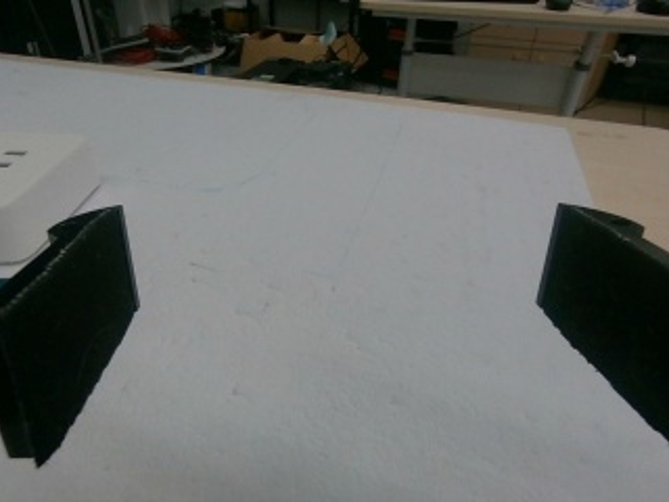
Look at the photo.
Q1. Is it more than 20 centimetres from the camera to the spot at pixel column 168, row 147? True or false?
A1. True.

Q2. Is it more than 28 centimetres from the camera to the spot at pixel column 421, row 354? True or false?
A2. False.

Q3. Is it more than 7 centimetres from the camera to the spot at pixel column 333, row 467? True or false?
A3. True.

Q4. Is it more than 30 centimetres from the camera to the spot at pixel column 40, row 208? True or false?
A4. False.

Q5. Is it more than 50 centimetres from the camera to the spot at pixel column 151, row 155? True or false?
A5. False.

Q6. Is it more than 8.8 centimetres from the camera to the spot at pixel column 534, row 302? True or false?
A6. True.

